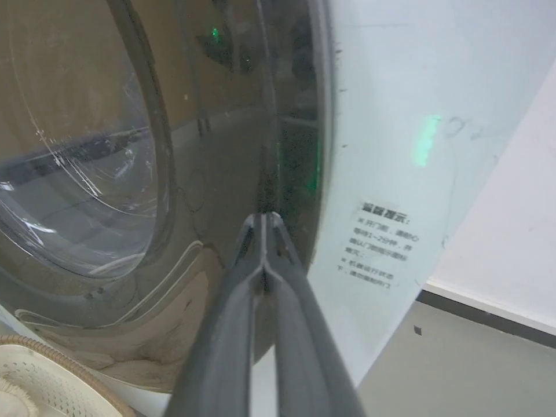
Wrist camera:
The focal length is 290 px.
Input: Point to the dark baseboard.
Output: 526,330
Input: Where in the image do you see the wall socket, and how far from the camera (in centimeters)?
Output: no wall socket visible
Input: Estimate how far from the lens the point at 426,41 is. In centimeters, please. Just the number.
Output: 10.0
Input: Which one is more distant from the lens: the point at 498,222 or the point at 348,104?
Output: point at 498,222
